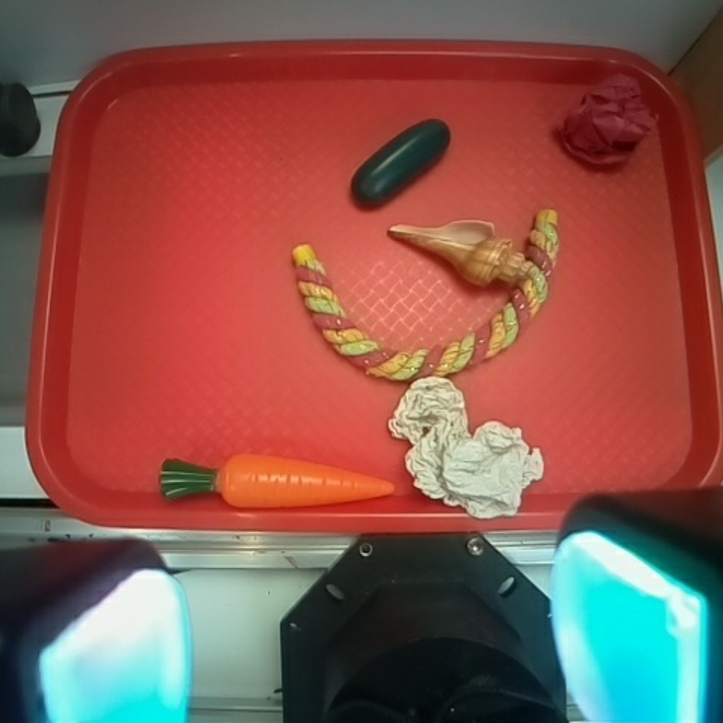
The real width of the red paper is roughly 5.2 cm.
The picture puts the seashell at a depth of 28.8 cm.
